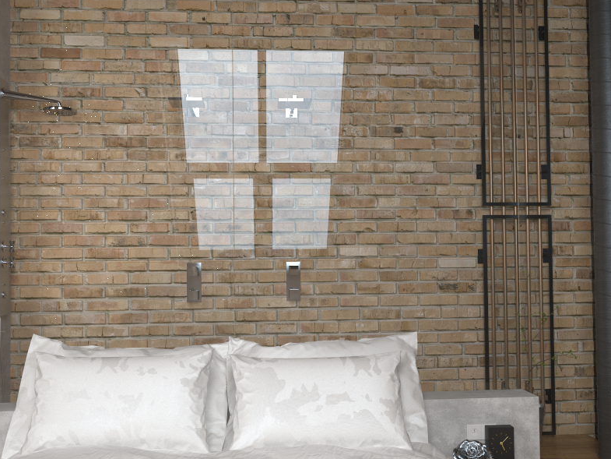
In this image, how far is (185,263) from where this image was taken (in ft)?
10.8

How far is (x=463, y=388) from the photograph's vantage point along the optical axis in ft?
11.0

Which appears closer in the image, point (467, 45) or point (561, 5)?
point (467, 45)

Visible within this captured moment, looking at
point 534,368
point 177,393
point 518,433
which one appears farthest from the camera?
point 534,368

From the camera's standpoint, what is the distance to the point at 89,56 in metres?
3.34

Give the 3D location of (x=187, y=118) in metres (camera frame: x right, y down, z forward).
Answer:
(-0.57, -0.53, 3.35)

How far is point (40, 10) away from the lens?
3334 millimetres

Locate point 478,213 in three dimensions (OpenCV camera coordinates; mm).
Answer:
(857, -81, 3411)

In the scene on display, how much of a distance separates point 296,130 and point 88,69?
1.03 meters

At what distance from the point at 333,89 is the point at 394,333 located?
123 centimetres

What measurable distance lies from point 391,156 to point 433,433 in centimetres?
133

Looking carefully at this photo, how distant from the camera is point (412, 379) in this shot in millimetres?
2997

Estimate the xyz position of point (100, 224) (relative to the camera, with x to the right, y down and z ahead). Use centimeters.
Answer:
(-97, -2, 329)

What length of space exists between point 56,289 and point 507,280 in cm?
218

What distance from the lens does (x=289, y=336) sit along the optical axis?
10.9 ft

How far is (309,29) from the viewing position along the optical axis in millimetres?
3412

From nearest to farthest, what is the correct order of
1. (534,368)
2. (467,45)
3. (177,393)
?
(177,393), (467,45), (534,368)

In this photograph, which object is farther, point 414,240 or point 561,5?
point 561,5

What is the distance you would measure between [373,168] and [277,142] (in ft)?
1.60

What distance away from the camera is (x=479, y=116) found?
3.44 m

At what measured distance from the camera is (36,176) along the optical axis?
3288mm

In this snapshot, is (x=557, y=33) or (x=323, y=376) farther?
(x=557, y=33)

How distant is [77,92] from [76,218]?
599mm
